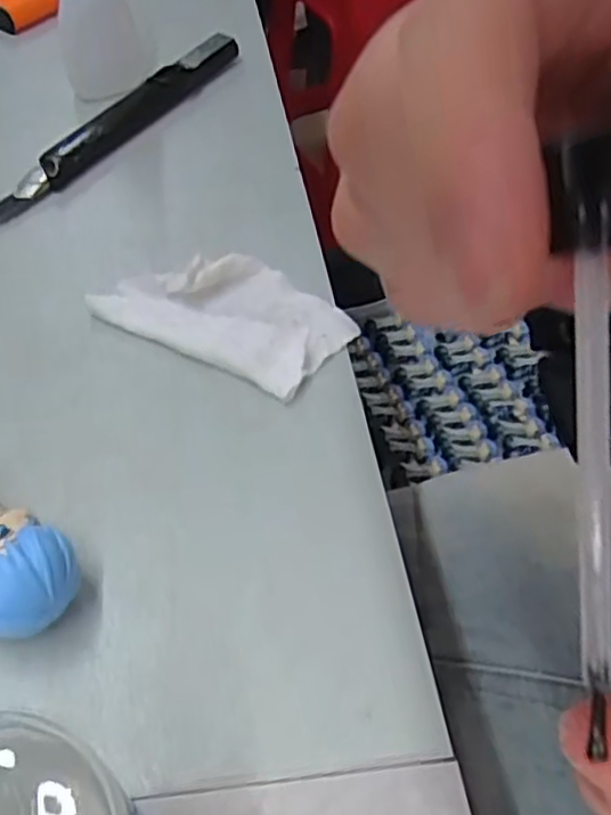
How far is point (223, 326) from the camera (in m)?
0.235
